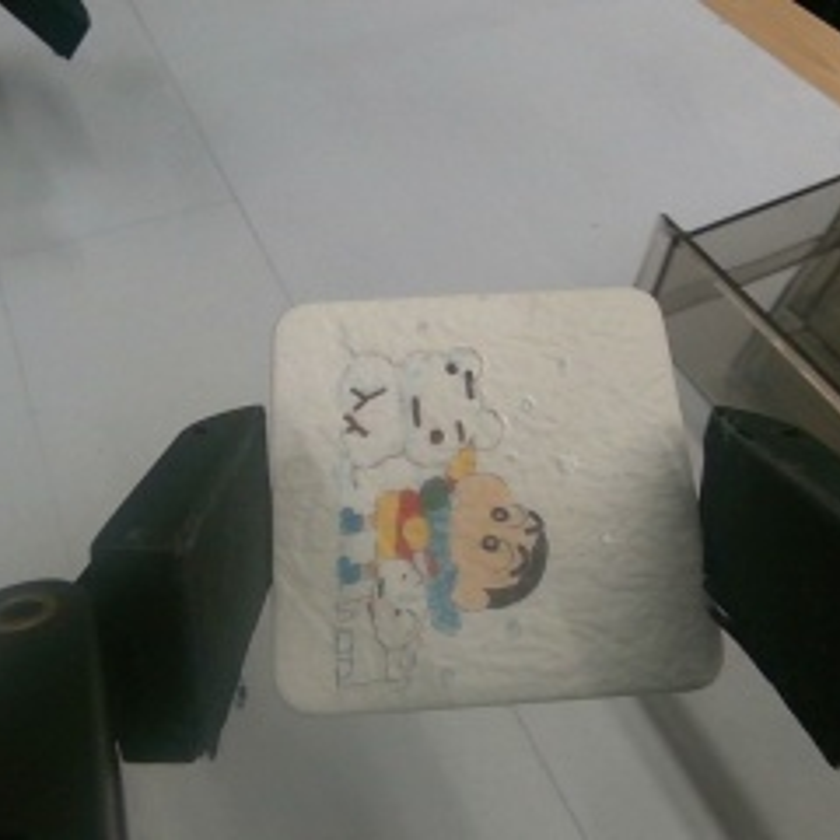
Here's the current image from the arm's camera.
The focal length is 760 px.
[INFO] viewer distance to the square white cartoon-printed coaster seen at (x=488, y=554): 9 cm
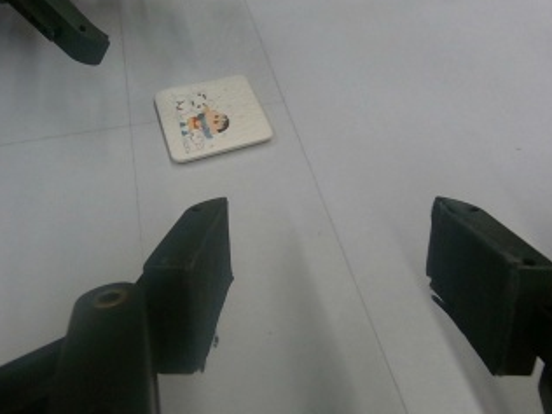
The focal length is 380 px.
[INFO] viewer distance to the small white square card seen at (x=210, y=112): 22 cm
